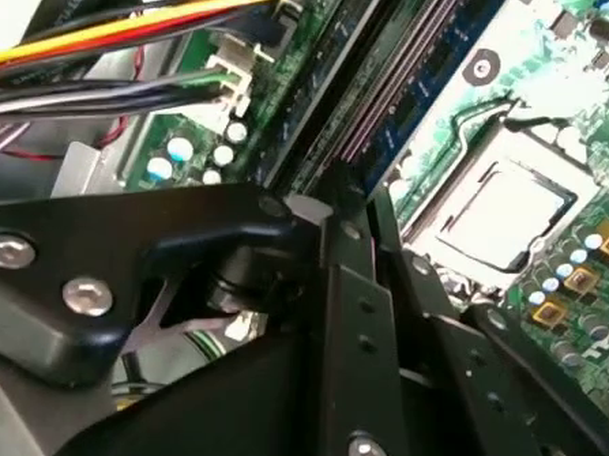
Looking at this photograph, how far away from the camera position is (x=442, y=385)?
0.09 metres

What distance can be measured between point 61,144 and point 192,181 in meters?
0.05

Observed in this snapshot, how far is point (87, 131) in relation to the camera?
0.600ft

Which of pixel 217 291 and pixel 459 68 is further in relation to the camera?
pixel 459 68

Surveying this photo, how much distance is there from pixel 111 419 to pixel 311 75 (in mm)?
108

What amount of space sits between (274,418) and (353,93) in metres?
0.11

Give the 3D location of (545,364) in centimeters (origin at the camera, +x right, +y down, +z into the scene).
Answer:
(5.1, 2.9, 11.2)

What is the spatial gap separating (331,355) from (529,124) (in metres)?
0.12

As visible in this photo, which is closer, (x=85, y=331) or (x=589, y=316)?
(x=85, y=331)

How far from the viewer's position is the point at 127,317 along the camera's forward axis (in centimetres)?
7.4

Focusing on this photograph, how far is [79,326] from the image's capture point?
69 millimetres

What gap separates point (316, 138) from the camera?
6.62 inches

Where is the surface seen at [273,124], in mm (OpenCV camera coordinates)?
(-10, -32, 165)

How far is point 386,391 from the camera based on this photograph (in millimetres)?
79

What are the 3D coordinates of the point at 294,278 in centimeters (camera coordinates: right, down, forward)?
(-0.2, 1.1, 11.5)

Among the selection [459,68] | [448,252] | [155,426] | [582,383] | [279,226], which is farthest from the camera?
[582,383]

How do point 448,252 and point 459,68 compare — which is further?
point 448,252

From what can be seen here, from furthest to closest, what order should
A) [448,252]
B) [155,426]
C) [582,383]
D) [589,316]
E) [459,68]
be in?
1. [582,383]
2. [589,316]
3. [448,252]
4. [459,68]
5. [155,426]

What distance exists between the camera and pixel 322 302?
0.316ft

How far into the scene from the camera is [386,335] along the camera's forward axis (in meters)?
0.09

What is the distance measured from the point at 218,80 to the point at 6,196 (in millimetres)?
107

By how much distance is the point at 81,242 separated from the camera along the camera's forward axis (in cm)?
8.2

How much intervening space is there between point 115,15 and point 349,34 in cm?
5.5
